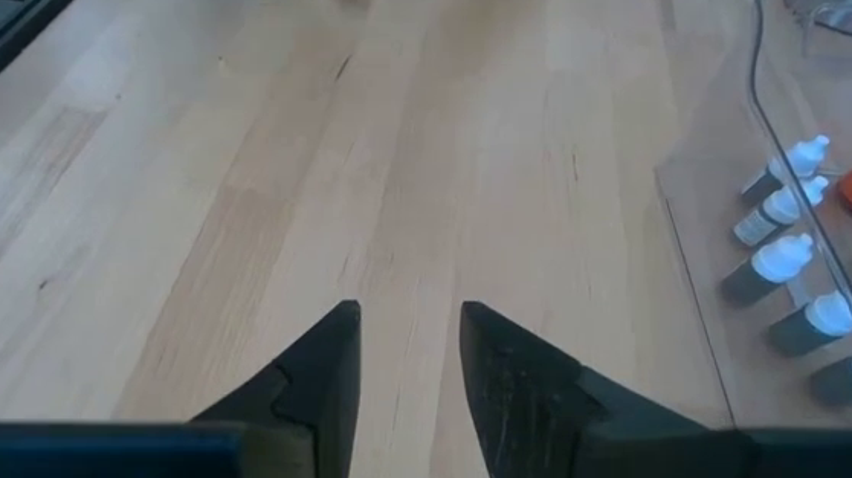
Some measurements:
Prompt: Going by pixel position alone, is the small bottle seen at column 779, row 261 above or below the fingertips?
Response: Above

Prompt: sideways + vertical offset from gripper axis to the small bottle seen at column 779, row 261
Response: Right 18.4 centimeters, then down 2.9 centimeters

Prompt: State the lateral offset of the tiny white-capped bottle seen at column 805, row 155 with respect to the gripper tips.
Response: Right 22.2 centimeters

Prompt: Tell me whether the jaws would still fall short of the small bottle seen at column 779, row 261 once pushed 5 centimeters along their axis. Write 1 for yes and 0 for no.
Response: 1

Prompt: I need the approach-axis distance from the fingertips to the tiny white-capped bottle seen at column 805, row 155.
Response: 16.6 centimeters

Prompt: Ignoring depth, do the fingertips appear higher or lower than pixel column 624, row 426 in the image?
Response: Higher

